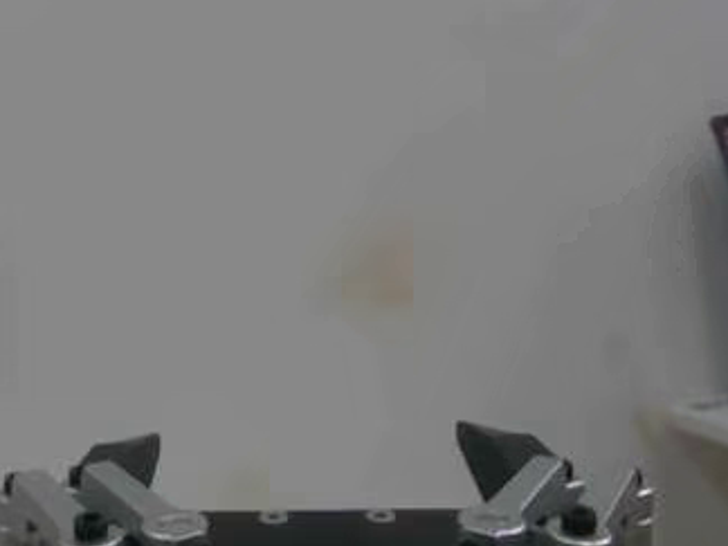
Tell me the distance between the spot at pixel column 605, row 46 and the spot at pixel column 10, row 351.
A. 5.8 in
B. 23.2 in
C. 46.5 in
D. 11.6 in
B.

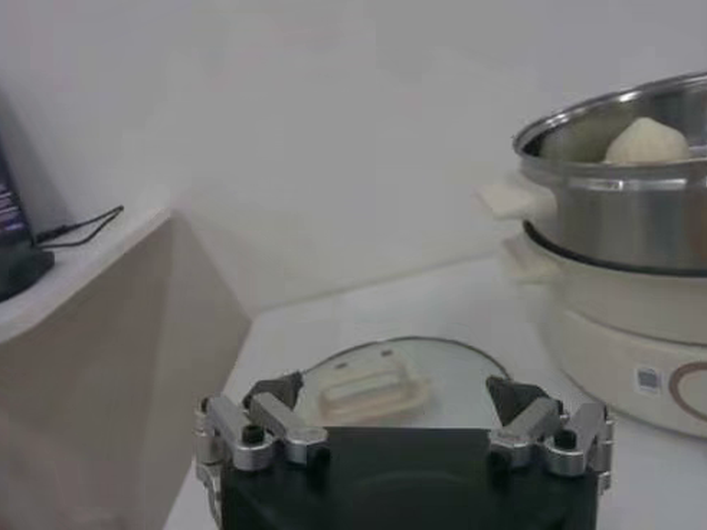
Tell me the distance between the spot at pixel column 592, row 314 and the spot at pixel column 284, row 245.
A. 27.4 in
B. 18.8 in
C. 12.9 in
B.

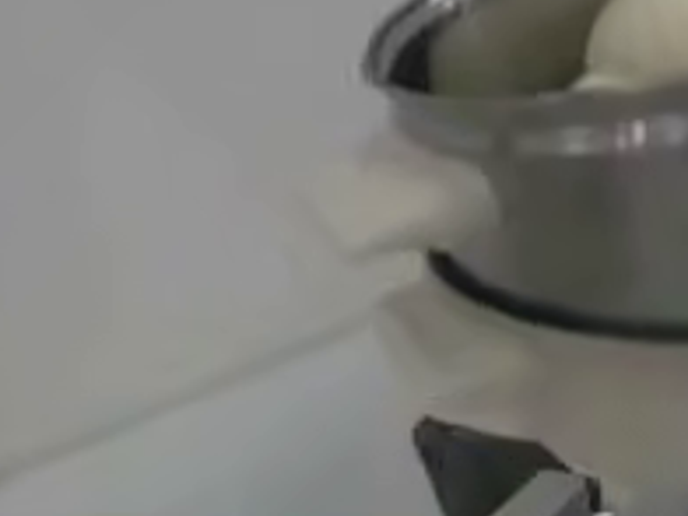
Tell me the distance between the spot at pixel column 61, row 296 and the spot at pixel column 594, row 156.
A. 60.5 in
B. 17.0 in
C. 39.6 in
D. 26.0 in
B.

